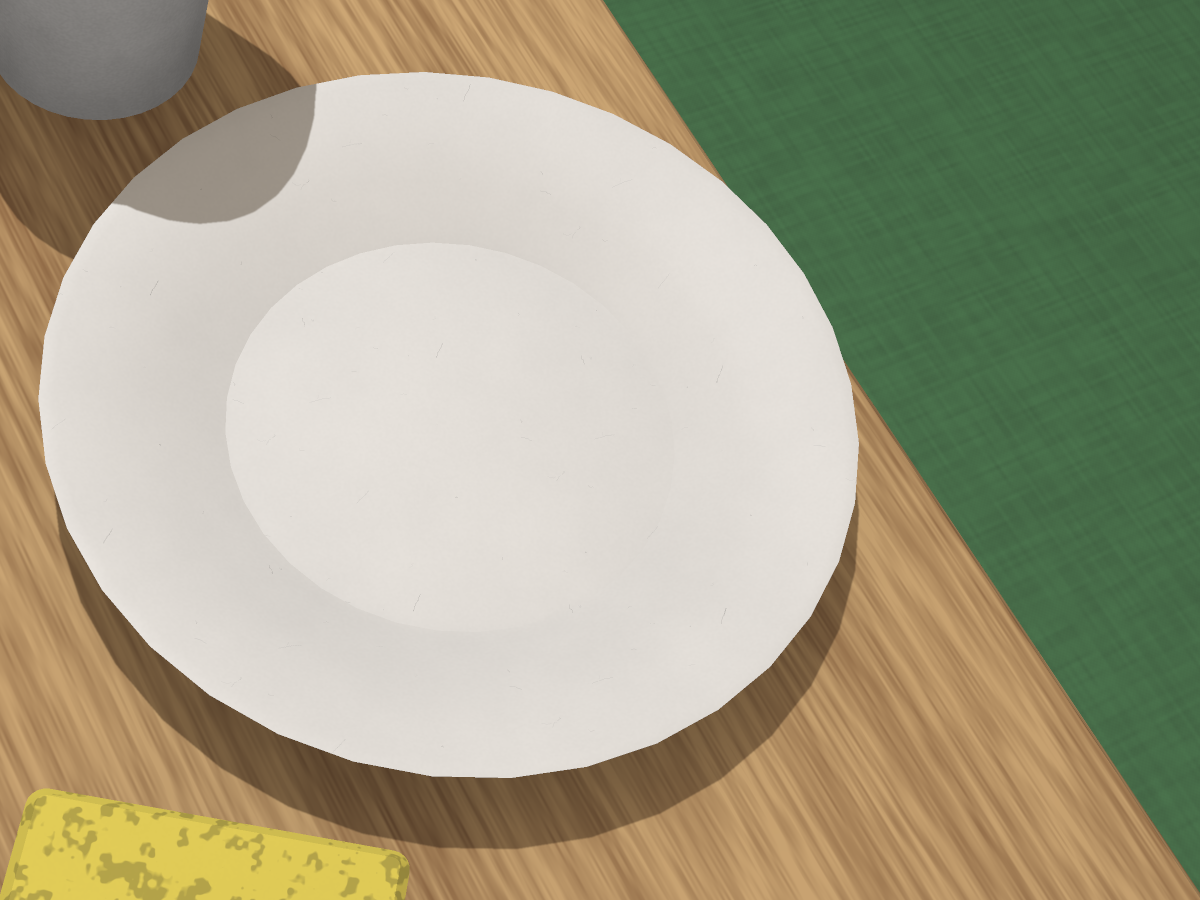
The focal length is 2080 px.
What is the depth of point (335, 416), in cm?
44.8
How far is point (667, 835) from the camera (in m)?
0.419
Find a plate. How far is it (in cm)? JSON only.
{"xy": [448, 425], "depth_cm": 45.3}
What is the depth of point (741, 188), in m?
1.498
